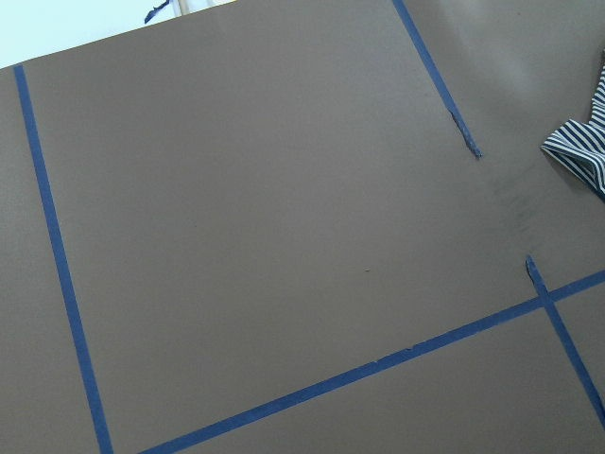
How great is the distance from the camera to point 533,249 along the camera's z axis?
411 millimetres

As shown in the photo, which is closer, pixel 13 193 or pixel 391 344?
pixel 391 344

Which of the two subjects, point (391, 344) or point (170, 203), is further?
point (170, 203)

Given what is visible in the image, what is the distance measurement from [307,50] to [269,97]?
0.068m

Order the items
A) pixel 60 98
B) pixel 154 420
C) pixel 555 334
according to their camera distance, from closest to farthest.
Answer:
pixel 154 420
pixel 555 334
pixel 60 98

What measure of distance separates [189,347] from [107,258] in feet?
0.364

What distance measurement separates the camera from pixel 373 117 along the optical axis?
44.1 centimetres

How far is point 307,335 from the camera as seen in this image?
38.6 centimetres

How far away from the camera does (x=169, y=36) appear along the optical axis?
0.458 meters

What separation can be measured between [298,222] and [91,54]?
0.278m

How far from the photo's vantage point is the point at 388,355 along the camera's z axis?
383mm

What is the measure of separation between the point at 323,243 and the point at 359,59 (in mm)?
201

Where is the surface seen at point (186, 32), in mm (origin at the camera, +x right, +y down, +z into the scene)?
(-122, -206, 460)

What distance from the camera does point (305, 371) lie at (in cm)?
37.8

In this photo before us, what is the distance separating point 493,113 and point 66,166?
424mm

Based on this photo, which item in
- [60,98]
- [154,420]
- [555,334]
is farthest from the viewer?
[60,98]

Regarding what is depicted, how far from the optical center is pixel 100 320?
1.262 feet

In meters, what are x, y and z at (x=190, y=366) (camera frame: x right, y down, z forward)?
(-0.096, 0.117, 0.377)

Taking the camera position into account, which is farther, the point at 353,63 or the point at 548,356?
the point at 353,63

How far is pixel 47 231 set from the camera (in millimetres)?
404

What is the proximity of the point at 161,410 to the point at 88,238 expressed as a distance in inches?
6.54

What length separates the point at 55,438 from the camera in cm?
35.9

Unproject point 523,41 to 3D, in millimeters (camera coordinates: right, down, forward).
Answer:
(236, -202, 469)
